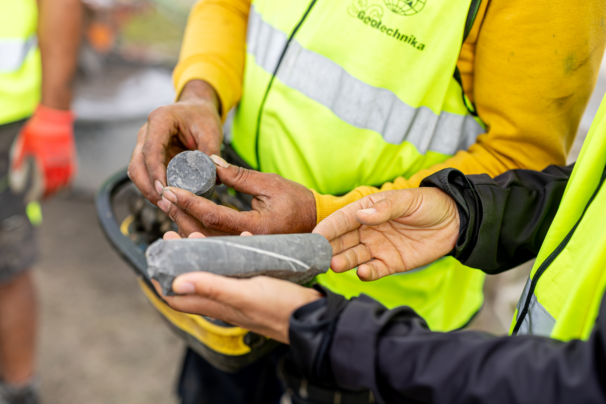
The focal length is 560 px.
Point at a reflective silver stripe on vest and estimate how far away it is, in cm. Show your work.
Pixel: (357, 96)
Edges: (246, 39), (466, 148)
Size in the image = sqrt((466 - 246)^2 + (148 - 39)^2) = 246 px
Real size: about 33.4 cm
Depth = focal length * real size / size in the image = 560 * 33.4 / 246 = 76.0 cm
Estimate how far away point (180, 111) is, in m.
0.792
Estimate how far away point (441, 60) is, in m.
0.709
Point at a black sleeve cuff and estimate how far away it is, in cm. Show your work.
Pixel: (315, 334)
Edges: (308, 379), (323, 287)
Size in the image = sqrt((323 - 308)^2 + (379 - 287)^2) = 93 px
Real size: about 9.4 cm
Depth = focal length * real size / size in the image = 560 * 9.4 / 93 = 56.6 cm
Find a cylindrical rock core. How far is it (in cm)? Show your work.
Pixel: (240, 257)
Edges: (147, 260), (331, 255)
Size in the image = sqrt((331 - 147)^2 + (260 - 255)^2) = 184 px
Real size: about 20.9 cm
Depth = focal length * real size / size in the image = 560 * 20.9 / 184 = 63.6 cm
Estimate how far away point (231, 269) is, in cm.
63.1
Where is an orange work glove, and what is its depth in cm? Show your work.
Pixel: (44, 154)
Edges: (30, 200), (56, 109)
Size in the image = sqrt((56 - 30)^2 + (200 - 109)^2) = 95 px
Real size: about 21.6 cm
Depth = focal length * real size / size in the image = 560 * 21.6 / 95 = 127.3 cm
